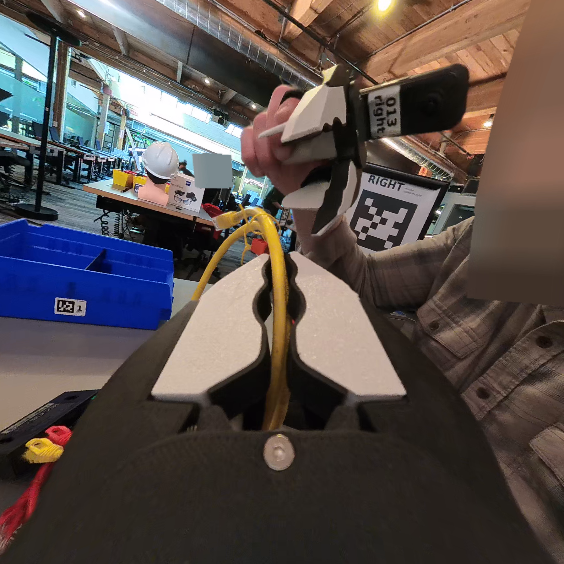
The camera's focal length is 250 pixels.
- Looking at this photo, what's the depth of pixel column 285, row 75? Write numbers in words.
- Three hundred thirty-five centimetres.
- From the camera, how far is pixel column 388, row 305? Write numbers in words.
- Forty-seven centimetres.
- Which of pixel column 129, row 404 and pixel column 299, row 125 is at the greater distance from the camera?
- Pixel column 299, row 125.
- Is the camera closer to pixel column 28, row 169 than to pixel column 456, row 146?
- Yes.
- i need the depth for pixel column 355, row 174
Write numbers in words.
- Twenty-three centimetres.
- How far off is pixel column 28, row 169 from pixel column 299, row 125? Write numbers in words.
- Five hundred forty-nine centimetres.
